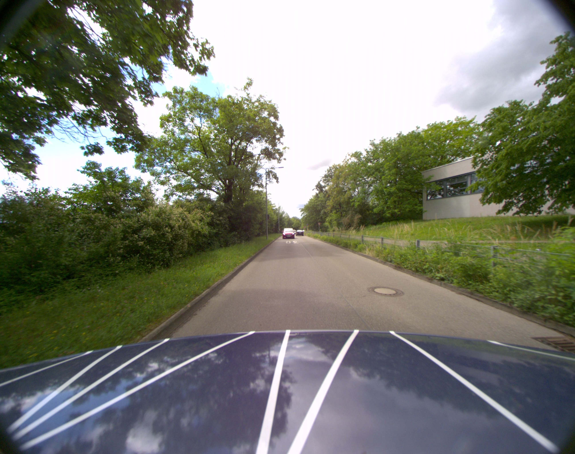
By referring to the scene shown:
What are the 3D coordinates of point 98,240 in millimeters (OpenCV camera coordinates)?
(-5793, 340, 6140)

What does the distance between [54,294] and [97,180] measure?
14.1ft

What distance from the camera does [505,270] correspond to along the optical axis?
4030 mm

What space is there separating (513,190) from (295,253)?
1365 centimetres

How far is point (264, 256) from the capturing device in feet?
39.0

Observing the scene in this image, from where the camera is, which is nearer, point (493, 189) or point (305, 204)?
point (493, 189)

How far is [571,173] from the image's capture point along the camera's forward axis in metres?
10.5

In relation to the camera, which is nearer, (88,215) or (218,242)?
(88,215)

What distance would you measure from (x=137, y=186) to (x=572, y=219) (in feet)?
81.5

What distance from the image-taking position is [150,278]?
20.7 feet

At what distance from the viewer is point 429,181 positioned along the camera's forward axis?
30.5 metres

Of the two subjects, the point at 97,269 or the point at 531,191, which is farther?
the point at 531,191

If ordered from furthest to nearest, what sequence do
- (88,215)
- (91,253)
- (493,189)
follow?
(493,189)
(88,215)
(91,253)

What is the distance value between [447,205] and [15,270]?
120ft

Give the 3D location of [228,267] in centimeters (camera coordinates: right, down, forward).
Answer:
(-208, 133, 699)

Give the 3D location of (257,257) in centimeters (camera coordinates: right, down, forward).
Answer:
(-176, 157, 1130)

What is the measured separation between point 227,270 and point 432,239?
1727cm

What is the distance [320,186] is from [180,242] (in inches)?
1563

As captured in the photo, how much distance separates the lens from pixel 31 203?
5.83m

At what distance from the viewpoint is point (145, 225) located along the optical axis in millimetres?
6411

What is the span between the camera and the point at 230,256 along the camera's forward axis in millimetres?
9658

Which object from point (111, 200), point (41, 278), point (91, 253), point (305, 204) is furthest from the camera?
point (305, 204)

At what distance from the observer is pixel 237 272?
7.20 m
